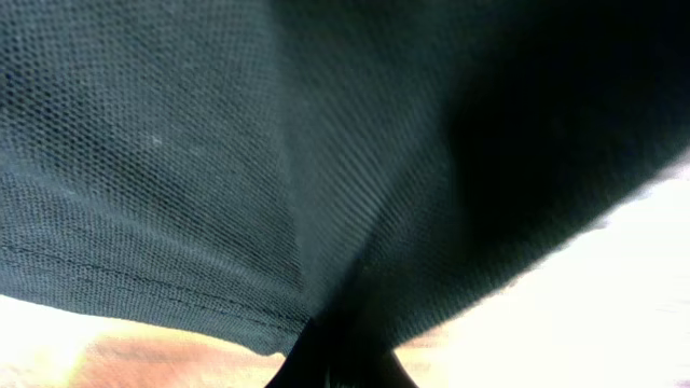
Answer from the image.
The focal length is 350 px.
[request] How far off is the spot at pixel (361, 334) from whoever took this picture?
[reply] Around 7.3 centimeters
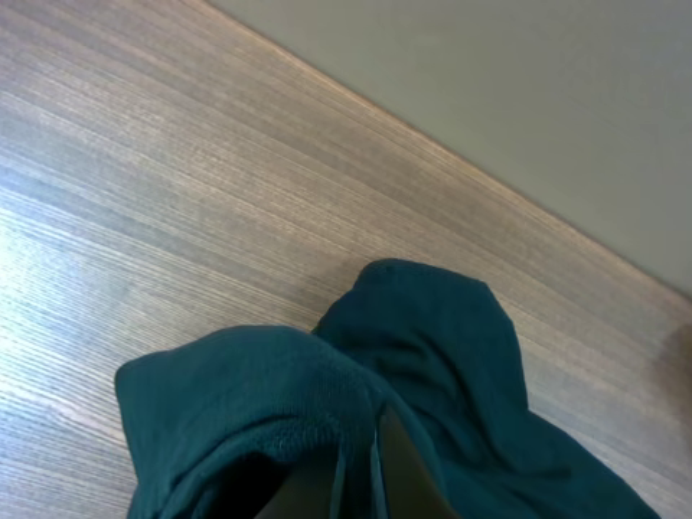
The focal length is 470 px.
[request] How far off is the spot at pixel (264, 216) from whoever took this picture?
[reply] Around 40.1 centimeters
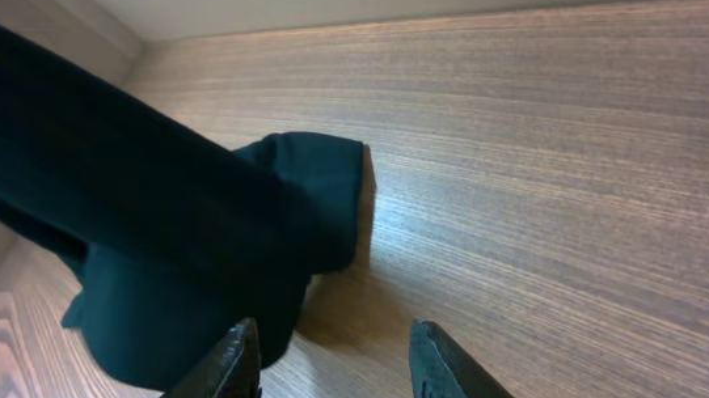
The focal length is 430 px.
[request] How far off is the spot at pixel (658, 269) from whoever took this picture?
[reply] Around 24.9 centimeters
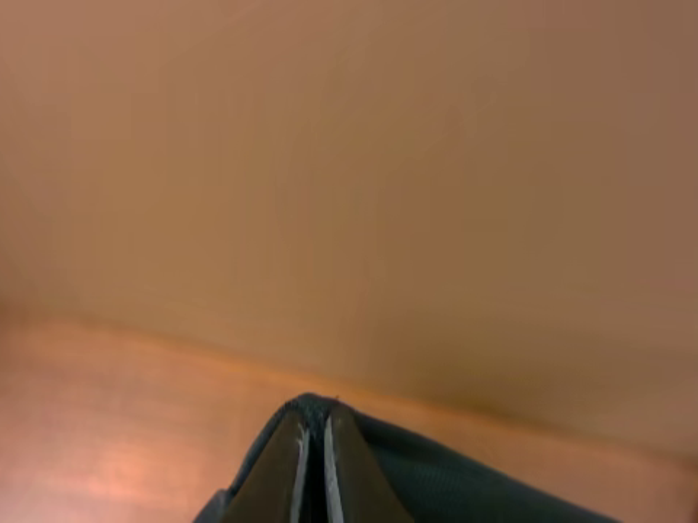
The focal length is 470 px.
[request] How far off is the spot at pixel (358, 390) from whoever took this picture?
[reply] Around 61.7 centimeters
